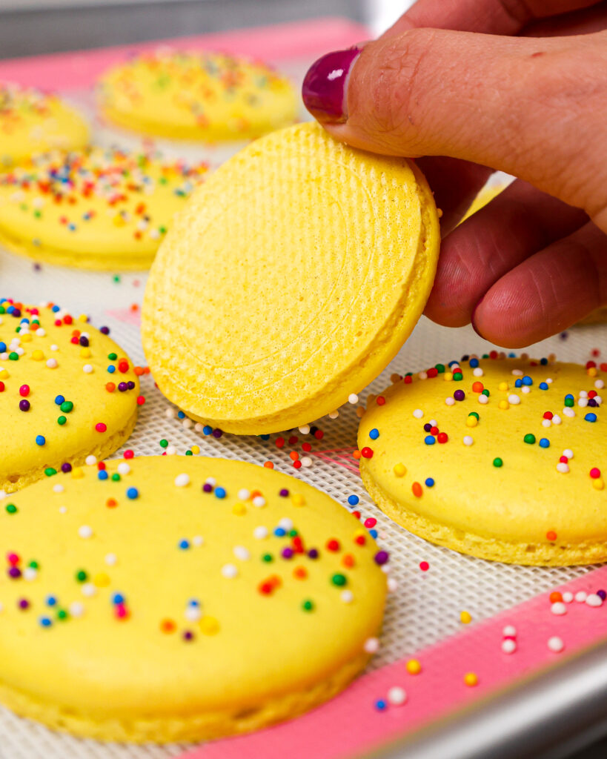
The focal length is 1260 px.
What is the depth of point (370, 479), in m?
0.180
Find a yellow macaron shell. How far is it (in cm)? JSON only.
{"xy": [290, 281], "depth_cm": 18.0}
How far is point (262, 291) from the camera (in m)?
0.181
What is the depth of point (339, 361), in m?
0.173
